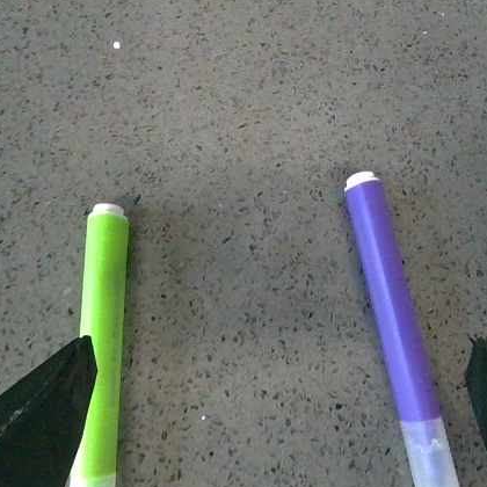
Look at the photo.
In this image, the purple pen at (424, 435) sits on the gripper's right.
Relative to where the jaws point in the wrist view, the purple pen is 6.2 cm down.
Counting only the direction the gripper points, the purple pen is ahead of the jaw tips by 2.9 cm.
